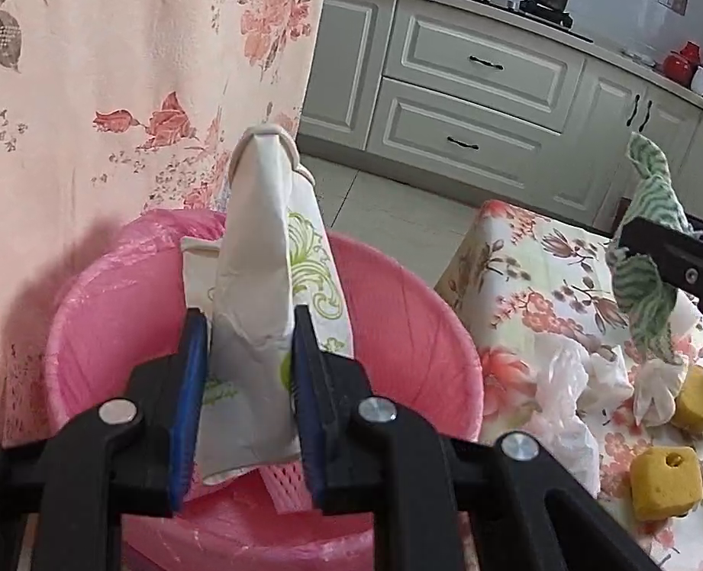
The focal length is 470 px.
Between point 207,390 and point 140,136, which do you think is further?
point 140,136

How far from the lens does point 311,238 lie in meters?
0.149

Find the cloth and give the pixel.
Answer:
[648, 271]

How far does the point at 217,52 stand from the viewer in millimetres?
327

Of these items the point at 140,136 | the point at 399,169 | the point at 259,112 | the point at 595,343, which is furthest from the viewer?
the point at 399,169

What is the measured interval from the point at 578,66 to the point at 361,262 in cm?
159.9

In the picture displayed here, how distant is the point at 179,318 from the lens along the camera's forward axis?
1.120 ft

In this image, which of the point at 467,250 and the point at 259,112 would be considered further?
the point at 467,250

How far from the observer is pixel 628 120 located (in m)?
1.526

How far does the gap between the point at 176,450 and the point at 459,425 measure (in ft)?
0.640

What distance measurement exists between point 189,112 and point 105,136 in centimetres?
7.8

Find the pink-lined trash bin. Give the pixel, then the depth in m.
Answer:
(411, 317), 0.318 m

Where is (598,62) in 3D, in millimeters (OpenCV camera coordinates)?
(961, -746, 1430)

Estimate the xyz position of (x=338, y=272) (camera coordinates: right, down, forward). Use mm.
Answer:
(-9, -9, 342)

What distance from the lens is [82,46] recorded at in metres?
0.202

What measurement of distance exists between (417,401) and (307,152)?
67.64 inches

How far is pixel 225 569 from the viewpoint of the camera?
15.4cm

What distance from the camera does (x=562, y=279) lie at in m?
0.499

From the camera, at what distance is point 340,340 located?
0.456 ft
